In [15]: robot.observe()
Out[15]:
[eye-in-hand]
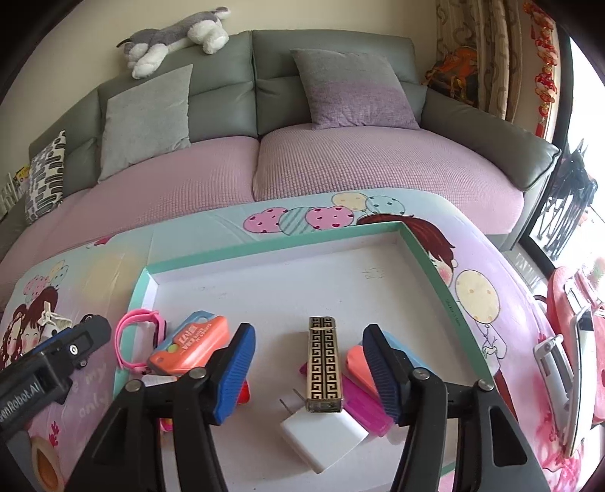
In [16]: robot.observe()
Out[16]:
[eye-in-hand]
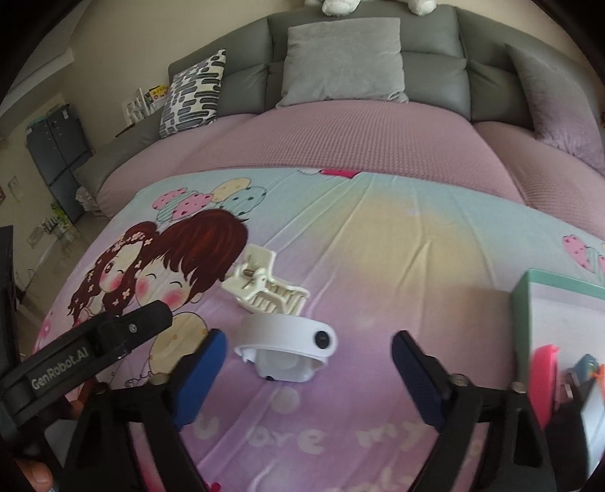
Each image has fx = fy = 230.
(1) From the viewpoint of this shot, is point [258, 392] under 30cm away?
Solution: Yep.
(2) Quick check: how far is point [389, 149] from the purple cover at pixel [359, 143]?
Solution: 5.2cm.
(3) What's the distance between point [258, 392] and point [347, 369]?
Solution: 5.8cm.
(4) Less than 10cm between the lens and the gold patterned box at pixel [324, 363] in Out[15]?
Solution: Nope.
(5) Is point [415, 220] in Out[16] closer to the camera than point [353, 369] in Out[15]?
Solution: Nope.
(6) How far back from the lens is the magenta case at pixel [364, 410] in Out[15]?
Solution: 13.5cm.
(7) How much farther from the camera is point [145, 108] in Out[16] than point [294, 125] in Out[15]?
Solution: 35.7cm.
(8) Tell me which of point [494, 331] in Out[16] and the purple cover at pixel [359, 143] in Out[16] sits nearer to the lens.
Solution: Point [494, 331] in Out[16].
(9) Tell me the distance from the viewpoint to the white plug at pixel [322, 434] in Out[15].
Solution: 11.2cm.
